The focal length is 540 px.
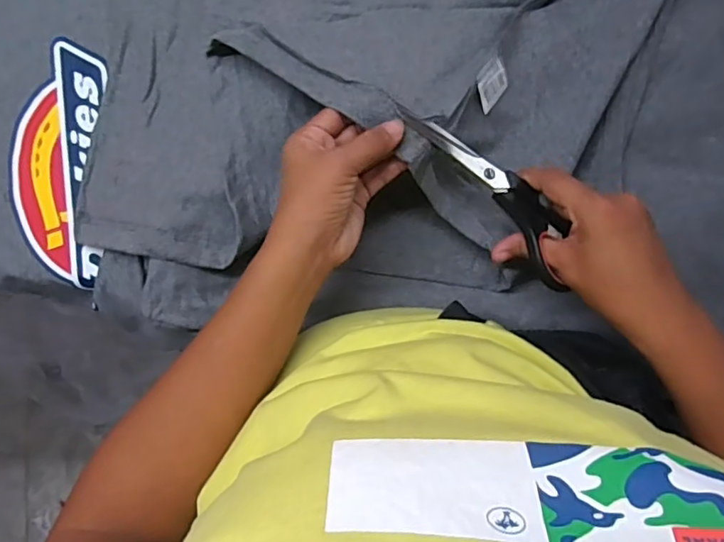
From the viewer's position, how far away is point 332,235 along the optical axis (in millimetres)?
345

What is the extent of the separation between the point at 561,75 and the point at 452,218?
5.48 inches

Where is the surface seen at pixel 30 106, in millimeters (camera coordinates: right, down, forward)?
(-288, -143, 454)

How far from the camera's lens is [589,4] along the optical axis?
42.1 centimetres

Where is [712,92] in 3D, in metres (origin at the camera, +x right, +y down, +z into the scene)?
(0.270, -0.138, 0.435)

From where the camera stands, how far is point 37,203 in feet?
1.502

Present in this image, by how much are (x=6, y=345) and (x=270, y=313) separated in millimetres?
1253

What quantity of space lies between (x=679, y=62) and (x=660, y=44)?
2.0cm

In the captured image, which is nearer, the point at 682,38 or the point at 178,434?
the point at 178,434

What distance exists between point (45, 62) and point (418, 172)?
34.1cm

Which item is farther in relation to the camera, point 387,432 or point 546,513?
point 387,432

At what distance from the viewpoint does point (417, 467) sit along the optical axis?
20.1cm

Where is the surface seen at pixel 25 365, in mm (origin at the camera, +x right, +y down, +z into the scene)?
(-825, 232, 1281)

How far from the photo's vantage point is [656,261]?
0.352 metres

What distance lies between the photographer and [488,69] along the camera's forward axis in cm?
40.5

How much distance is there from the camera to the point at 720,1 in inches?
17.00

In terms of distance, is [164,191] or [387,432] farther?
[164,191]

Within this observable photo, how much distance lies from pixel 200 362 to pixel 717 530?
261 millimetres

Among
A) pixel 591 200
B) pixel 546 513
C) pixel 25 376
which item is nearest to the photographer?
pixel 546 513

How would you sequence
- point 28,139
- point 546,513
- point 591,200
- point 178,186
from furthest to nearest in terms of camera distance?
point 28,139, point 178,186, point 591,200, point 546,513

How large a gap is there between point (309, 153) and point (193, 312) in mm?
163

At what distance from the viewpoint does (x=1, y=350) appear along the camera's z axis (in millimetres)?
1281

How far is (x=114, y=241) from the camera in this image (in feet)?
1.347
